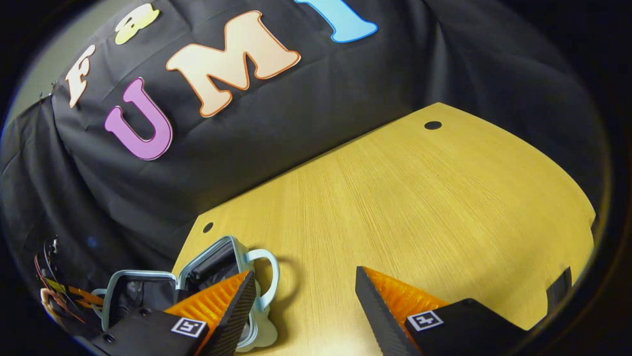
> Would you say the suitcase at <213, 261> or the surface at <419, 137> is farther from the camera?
The surface at <419, 137>
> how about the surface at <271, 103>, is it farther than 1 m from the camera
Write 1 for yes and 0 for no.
0
